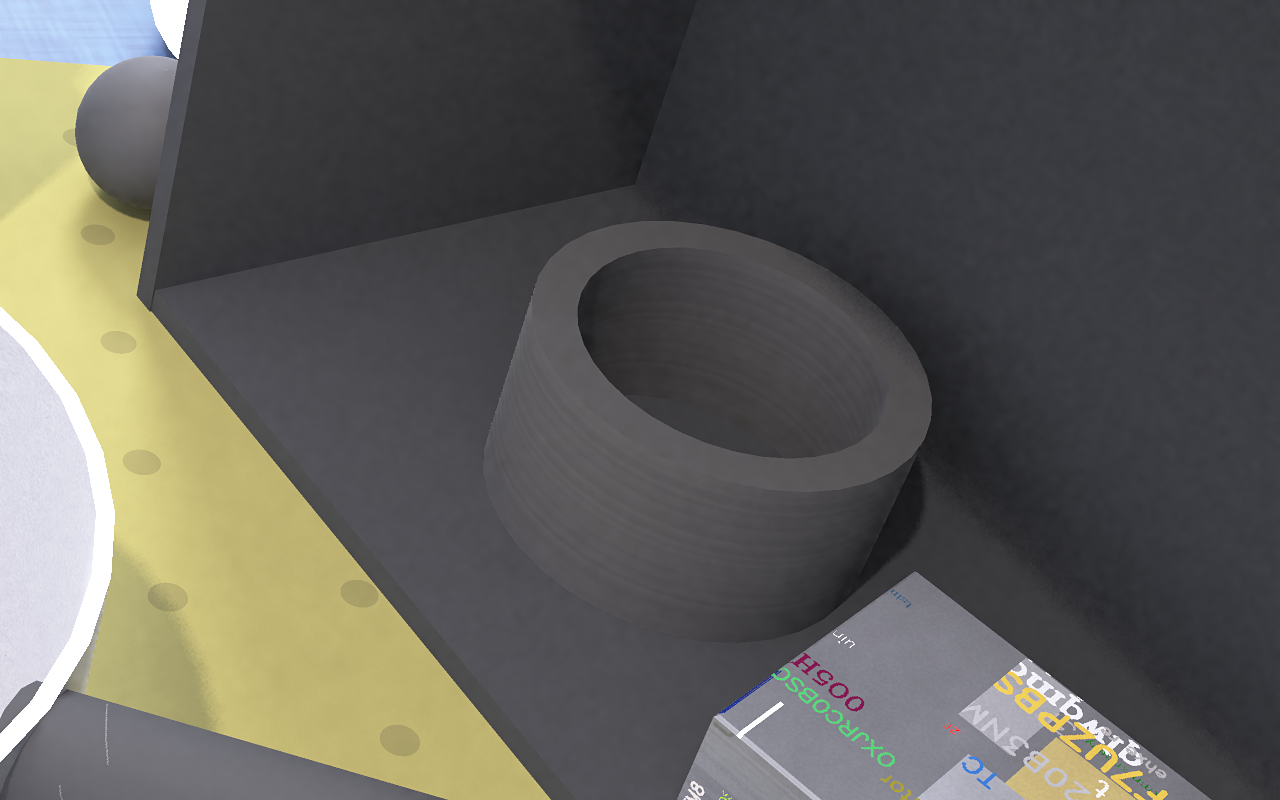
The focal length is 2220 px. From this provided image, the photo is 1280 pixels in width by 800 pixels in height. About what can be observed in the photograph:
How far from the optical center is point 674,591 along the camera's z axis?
1.643 feet

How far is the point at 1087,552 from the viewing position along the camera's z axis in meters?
0.552

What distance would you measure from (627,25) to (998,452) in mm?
153

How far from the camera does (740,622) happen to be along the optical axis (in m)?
0.509

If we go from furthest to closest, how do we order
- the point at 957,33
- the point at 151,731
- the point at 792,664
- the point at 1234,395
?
the point at 957,33, the point at 1234,395, the point at 792,664, the point at 151,731

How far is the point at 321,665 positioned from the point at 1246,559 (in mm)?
213

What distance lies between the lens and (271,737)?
46.2 centimetres

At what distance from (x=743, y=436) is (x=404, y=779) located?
0.151 m

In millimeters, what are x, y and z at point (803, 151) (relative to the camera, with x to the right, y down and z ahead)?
(44, -66, 595)

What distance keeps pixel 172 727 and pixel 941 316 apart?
0.952 ft

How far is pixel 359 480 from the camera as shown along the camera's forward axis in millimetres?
520

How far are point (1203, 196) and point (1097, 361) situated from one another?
53 millimetres

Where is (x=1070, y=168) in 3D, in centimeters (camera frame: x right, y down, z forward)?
(10.2, -5.5, 52.9)

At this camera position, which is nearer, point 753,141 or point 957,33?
point 957,33

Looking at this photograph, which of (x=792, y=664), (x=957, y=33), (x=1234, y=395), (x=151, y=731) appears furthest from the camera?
(x=957, y=33)

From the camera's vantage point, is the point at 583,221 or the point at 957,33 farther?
the point at 583,221

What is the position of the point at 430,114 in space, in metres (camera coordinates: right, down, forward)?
(-0.054, -0.074, 0.574)

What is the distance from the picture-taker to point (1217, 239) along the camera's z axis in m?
0.502

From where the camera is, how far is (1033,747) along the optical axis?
47.2cm

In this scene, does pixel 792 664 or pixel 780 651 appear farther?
pixel 780 651

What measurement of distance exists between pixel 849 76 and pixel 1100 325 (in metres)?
0.097

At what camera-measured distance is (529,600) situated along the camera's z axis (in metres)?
0.505

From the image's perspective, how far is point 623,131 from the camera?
63.1 centimetres
